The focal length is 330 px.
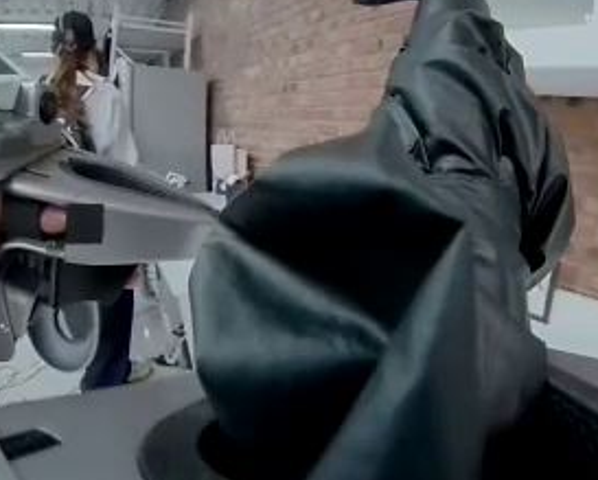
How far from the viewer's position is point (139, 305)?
227.1 cm

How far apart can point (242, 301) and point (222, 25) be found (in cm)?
241.9

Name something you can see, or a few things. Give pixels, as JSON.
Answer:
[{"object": "umbrella", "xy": [386, 279]}]

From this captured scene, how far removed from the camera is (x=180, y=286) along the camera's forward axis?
94.8cm

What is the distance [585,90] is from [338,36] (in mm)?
940

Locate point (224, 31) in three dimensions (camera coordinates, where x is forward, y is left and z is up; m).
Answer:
(1.971, 0.550, 1.275)

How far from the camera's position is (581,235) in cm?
55.4

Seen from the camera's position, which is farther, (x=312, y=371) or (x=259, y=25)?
(x=259, y=25)

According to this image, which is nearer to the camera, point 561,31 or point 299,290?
point 299,290

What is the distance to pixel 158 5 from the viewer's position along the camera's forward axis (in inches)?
129.09

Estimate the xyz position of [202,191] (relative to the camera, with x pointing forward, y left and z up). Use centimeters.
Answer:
(236.6, 65.9, 31.2)

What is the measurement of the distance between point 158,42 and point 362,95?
7.961 feet

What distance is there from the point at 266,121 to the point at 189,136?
794 mm

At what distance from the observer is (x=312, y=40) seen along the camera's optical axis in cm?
122.9

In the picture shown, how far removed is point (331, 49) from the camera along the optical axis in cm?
113.8

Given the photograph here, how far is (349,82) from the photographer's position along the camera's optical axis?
109.3 centimetres

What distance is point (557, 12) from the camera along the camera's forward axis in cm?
27.9

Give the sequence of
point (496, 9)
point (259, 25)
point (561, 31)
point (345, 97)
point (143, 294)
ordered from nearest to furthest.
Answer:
point (561, 31)
point (496, 9)
point (345, 97)
point (259, 25)
point (143, 294)
